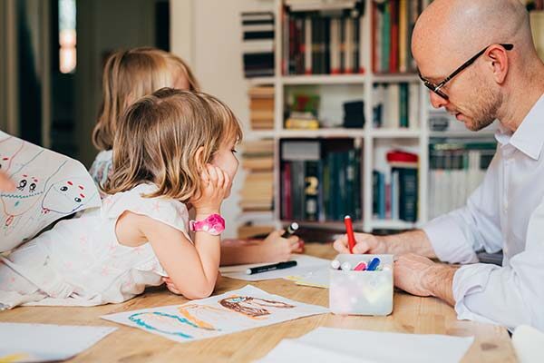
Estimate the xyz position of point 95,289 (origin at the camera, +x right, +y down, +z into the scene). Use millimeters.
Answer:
(-351, 216, 1396)

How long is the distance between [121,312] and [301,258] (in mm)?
682

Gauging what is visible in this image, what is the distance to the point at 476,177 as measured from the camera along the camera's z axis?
11.6ft

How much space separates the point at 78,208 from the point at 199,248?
26 cm

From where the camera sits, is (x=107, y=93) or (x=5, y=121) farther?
(x=5, y=121)

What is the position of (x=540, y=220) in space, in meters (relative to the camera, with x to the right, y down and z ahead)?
(0.50, 0.07, 1.29)

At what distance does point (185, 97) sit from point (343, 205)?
7.35 feet

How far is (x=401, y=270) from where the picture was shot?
146cm

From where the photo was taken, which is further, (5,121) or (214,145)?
(5,121)

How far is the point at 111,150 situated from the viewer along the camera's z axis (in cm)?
200

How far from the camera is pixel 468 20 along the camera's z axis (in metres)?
1.55

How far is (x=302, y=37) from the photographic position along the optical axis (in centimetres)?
372

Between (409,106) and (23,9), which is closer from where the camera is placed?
(409,106)

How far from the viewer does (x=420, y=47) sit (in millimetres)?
1627

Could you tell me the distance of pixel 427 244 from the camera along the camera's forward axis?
186 centimetres

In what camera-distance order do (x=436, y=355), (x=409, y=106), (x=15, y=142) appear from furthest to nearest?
(x=409, y=106) > (x=15, y=142) > (x=436, y=355)

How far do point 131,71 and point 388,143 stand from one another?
212 centimetres

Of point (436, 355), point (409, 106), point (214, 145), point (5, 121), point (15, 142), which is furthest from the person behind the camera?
point (5, 121)

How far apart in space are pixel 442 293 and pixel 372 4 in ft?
8.36

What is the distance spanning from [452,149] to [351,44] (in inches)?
30.0

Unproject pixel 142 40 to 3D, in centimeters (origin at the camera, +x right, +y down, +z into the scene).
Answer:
(-117, -128, 635)

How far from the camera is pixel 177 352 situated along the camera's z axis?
40.3 inches

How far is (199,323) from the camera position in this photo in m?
1.18
